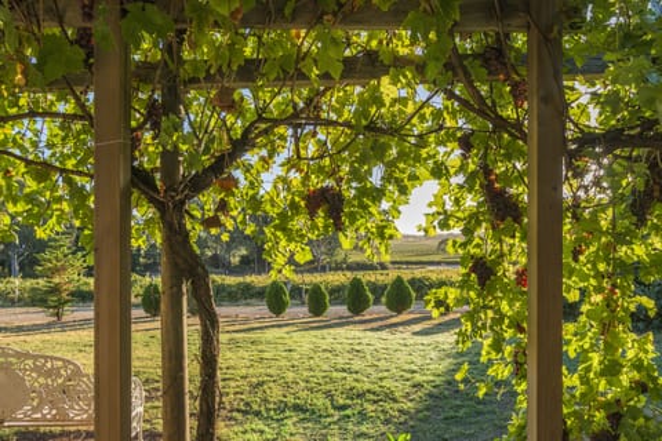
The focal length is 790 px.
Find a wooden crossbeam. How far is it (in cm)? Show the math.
Location: (349, 73)
Endpoints: (47, 86), (606, 65)
Apparent size = √((606 − 47)² + (86 − 65)²) = 559 px
Real size ≈ 330.0 cm
Distance from the camera = focal length × real size ÷ apparent size = 790 × 330.0 ÷ 559 = 466.4 cm
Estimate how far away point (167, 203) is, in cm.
444.8
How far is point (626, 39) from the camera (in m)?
3.95
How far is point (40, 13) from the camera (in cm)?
383.7
